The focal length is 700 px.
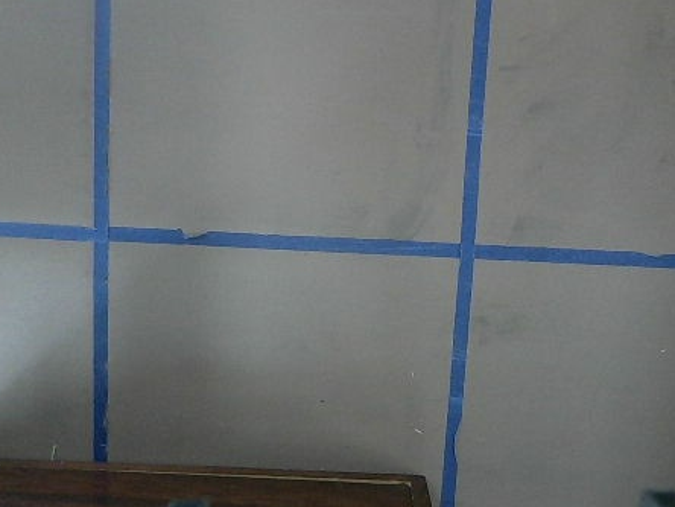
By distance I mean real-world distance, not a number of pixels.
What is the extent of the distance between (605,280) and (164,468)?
327mm

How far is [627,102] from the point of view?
0.449 m

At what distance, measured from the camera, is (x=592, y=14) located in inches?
17.42

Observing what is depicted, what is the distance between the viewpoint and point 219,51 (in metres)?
0.457

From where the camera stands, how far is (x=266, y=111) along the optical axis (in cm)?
46.1

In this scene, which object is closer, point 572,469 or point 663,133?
point 663,133

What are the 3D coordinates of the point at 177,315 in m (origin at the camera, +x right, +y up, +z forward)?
(-0.109, -0.042, 0.484)

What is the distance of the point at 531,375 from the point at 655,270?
110 mm

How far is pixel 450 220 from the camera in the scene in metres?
0.466

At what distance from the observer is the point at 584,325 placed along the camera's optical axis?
0.472 metres

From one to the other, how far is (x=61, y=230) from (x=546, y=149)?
32.7cm

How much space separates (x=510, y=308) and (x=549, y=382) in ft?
0.196

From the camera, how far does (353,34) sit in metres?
0.452

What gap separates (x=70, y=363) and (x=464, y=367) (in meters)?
0.270

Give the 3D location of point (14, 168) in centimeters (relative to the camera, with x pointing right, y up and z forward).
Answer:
(-21.3, 5.6, 47.4)

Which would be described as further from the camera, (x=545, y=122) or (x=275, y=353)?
(x=275, y=353)

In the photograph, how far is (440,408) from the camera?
1.591ft

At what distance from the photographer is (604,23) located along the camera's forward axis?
1.453 feet

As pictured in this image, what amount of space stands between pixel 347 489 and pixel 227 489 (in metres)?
0.078

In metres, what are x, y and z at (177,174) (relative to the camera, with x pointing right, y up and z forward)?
(-0.106, 0.052, 0.470)

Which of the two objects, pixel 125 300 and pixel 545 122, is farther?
pixel 125 300
